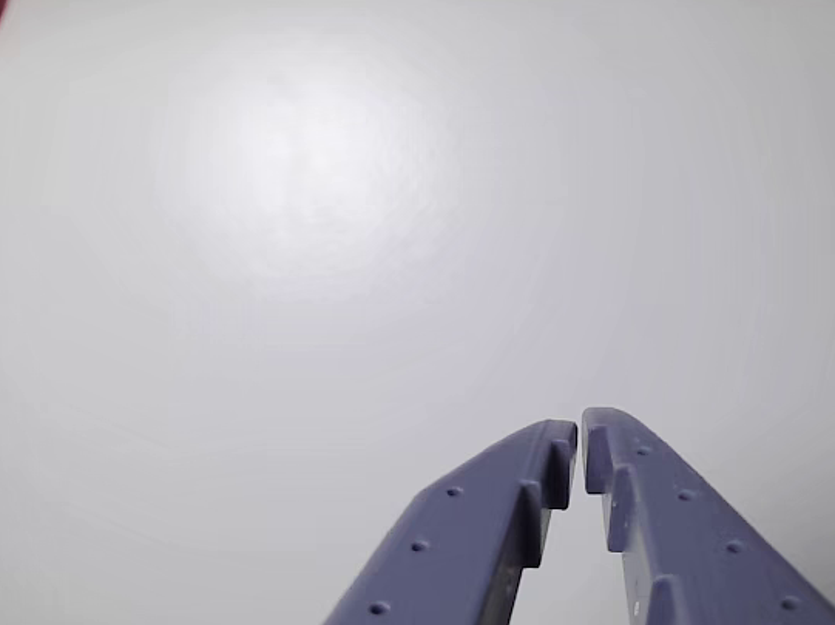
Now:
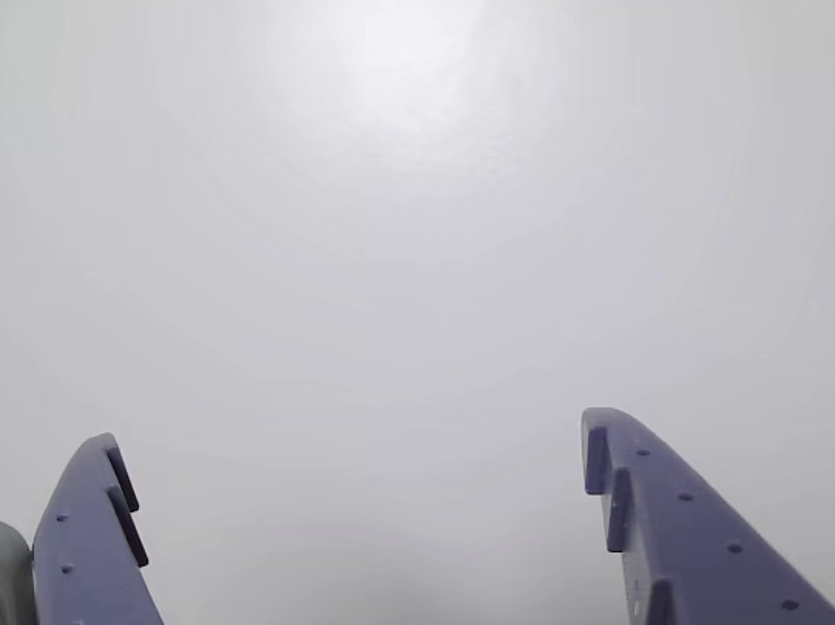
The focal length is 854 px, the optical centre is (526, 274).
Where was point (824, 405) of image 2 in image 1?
[664, 417]
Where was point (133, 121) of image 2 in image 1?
[46, 328]
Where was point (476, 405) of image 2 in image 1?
[362, 492]
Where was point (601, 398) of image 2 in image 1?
[462, 462]
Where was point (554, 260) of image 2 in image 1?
[391, 359]
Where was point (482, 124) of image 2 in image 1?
[305, 263]
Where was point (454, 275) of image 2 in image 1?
[316, 392]
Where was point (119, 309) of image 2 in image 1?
[76, 480]
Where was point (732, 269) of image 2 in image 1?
[543, 325]
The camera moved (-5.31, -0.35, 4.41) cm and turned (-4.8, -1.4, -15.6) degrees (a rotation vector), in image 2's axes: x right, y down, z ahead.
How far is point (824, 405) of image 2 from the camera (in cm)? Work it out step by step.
Same point in image 1: (664, 417)
Lens distortion: too large to triangulate
Depth: about 26.1 cm
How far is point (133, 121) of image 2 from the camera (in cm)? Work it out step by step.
Same point in image 1: (46, 328)
Lens distortion: too large to triangulate
Depth: about 25.7 cm
